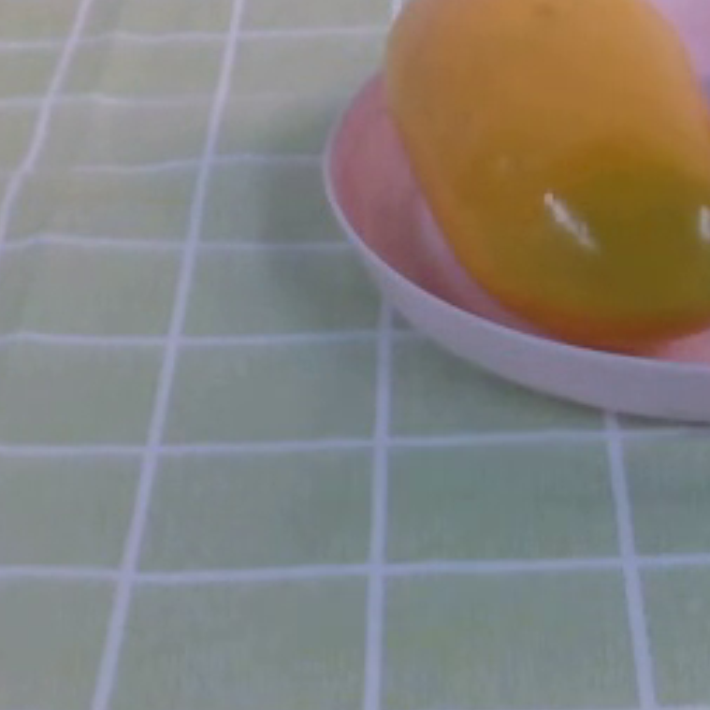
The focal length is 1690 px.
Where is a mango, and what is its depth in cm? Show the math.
Location: (573, 164)
Edges: (433, 220), (699, 87)
Span in the image = √((699 - 433)² + (220 - 87)²) = 297 px
Actual span ≈ 6.2 cm
Depth = focal length × actual span / span in the image = 1690 × 6.2 / 297 = 35.3 cm
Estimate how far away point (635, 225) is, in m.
0.333
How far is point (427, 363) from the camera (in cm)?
37.4
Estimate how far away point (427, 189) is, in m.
0.366
